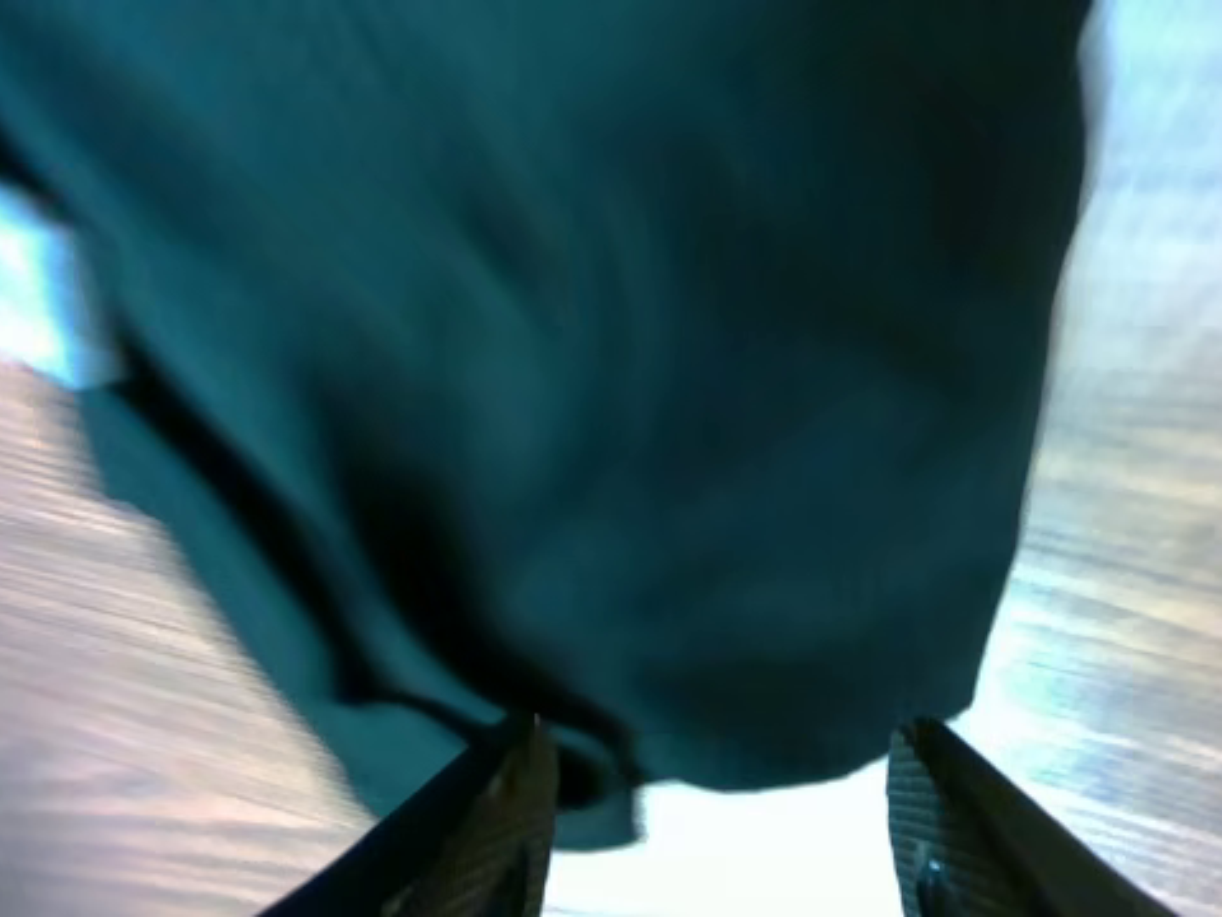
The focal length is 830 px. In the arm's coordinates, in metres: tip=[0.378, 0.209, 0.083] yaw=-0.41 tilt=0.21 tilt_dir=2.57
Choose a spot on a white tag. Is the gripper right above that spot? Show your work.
White tag: pixel (3, 245)
Spot straight below the gripper: (805, 472)
Error right in the image ≈ -0.192 m
Error up in the image ≈ 0.039 m
Image right, in the arm's axes = (cos(yaw), sin(yaw)) = (cos(-0.41), sin(-0.41)) = (0.917, -0.399)
Image up, in the arm's axes = (-sin(yaw), cos(yaw)) = (0.399, 0.917)
Move = error right × image right + error up × image up = -0.192 × (0.917, -0.399) + 0.039 × (0.399, 0.917) = (-0.161, 0.112) m
Target = tip + move = (0.378, 0.209) + (-0.161, 0.112) = (0.217, 0.321) m
Length of the move = √((-0.161)² + 0.112²) = 0.196 m
Lined up (within 0.02 m)? 0.196 ≥ 0.02, so no
